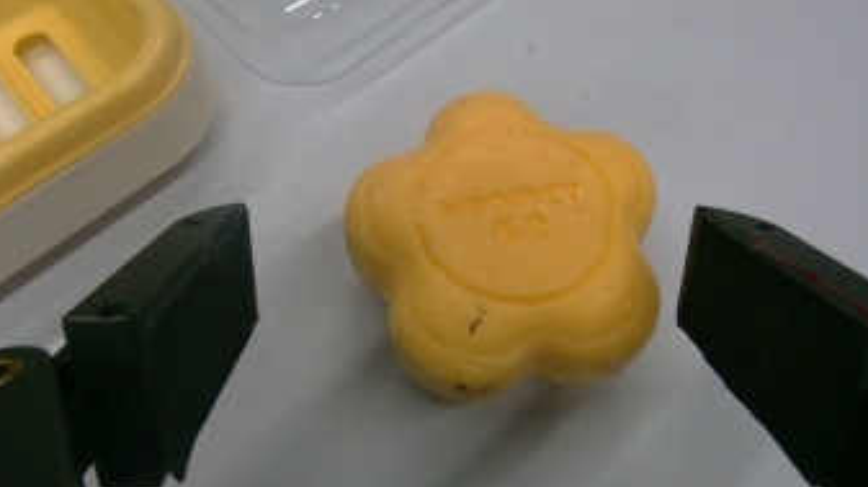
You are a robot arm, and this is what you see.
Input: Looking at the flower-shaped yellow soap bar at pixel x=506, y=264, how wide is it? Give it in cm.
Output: 6.0 cm
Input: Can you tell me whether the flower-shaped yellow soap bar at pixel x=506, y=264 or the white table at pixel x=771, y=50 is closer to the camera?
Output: The flower-shaped yellow soap bar
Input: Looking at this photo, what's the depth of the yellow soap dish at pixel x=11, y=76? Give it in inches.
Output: 6.1 in
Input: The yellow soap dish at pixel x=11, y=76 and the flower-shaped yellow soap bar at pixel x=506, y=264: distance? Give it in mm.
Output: 147 mm
